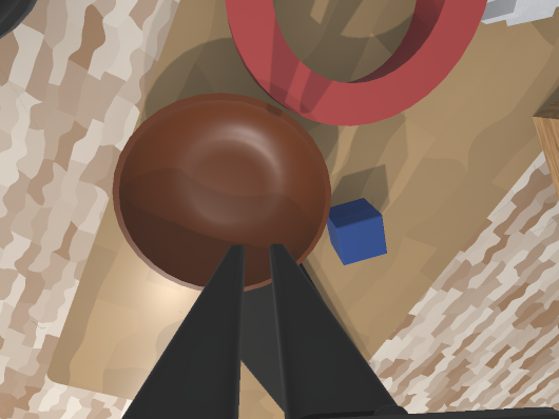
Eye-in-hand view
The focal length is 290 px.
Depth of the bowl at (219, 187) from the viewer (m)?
roughly 0.165 m
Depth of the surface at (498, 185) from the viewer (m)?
roughly 0.194 m
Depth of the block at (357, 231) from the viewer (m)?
roughly 0.163 m
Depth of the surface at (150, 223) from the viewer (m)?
roughly 0.157 m
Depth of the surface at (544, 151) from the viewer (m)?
roughly 0.187 m
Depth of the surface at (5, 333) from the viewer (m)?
roughly 0.192 m
